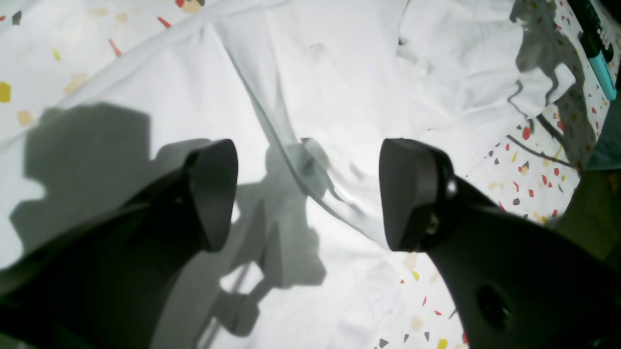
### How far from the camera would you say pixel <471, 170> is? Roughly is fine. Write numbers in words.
Nine inches.

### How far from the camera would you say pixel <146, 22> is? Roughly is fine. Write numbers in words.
Six inches.

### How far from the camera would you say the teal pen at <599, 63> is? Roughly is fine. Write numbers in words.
Thirteen inches.

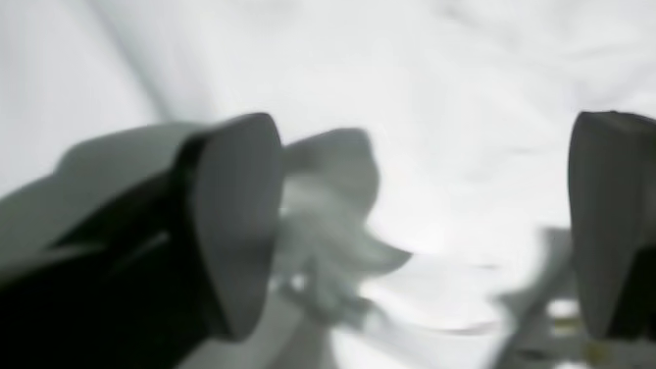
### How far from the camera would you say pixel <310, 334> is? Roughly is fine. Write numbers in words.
Seven inches.

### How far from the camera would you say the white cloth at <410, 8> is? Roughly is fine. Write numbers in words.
Eight inches.

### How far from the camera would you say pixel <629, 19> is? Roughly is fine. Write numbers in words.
Ten inches.

